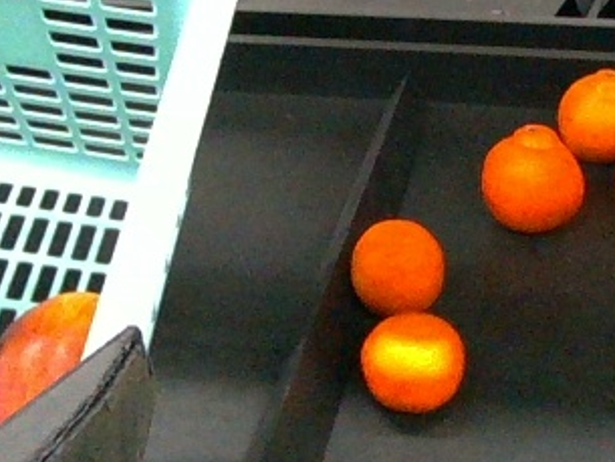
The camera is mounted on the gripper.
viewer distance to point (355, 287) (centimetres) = 66
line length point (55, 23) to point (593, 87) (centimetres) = 62
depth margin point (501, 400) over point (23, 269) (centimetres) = 17
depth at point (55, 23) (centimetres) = 36
